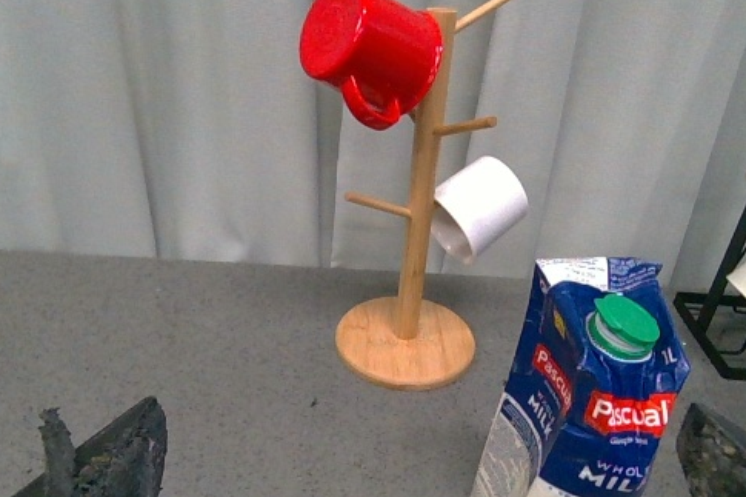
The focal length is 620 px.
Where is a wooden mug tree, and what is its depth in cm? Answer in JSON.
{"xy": [400, 340], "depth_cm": 57.2}
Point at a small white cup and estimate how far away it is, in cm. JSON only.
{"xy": [482, 199], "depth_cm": 49.9}
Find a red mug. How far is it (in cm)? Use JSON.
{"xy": [377, 48], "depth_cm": 38.0}
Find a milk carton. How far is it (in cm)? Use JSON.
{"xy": [599, 374], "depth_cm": 27.2}
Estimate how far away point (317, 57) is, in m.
0.396
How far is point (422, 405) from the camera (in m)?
0.518
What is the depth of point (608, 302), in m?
0.286
